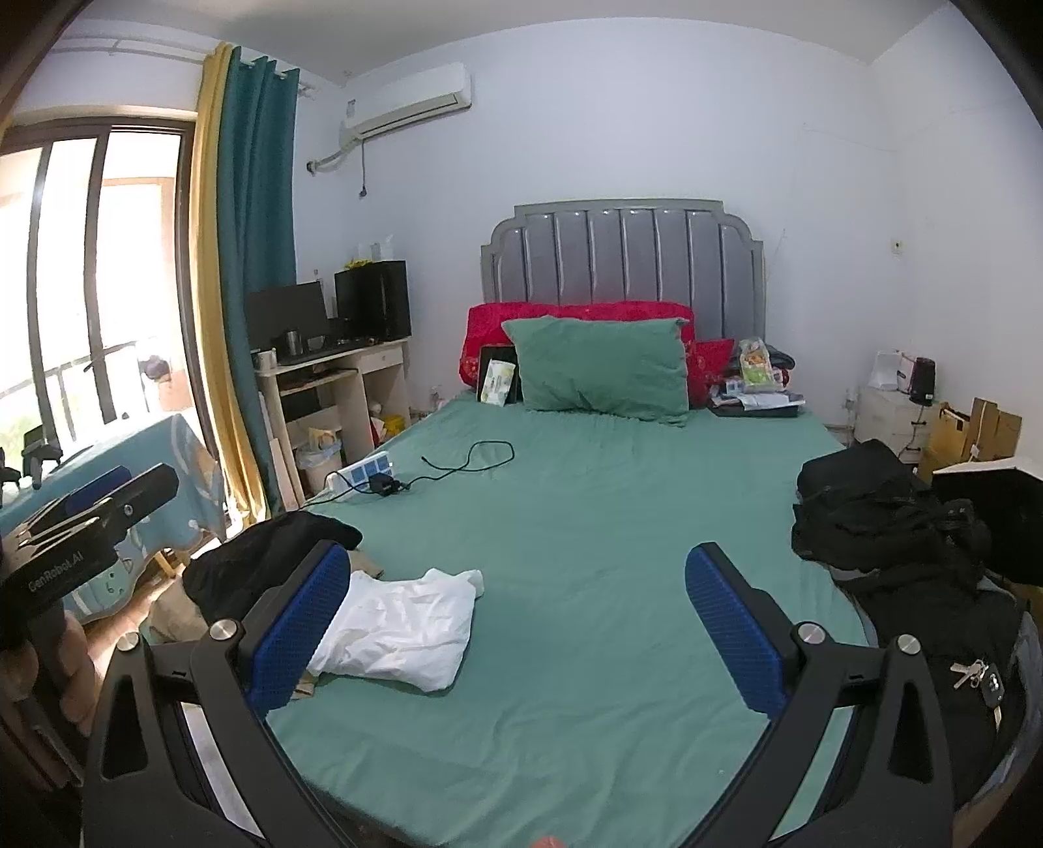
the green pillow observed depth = 50.0 inches
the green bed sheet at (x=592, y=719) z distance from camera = 14.5 inches
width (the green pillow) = 12.2 inches
